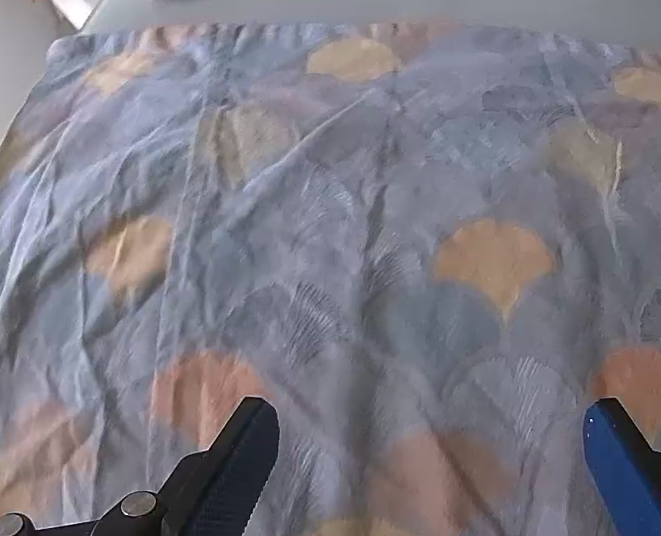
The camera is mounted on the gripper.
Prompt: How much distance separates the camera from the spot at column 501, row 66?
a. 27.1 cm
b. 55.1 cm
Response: a

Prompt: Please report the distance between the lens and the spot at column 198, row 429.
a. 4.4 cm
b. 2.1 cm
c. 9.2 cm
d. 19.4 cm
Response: d

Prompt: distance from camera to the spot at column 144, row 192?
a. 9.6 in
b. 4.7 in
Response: a

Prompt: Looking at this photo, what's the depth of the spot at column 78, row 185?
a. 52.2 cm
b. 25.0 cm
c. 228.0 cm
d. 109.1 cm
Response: b

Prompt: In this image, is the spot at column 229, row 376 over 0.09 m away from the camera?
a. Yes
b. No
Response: a

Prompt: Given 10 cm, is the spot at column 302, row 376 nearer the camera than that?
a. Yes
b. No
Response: b

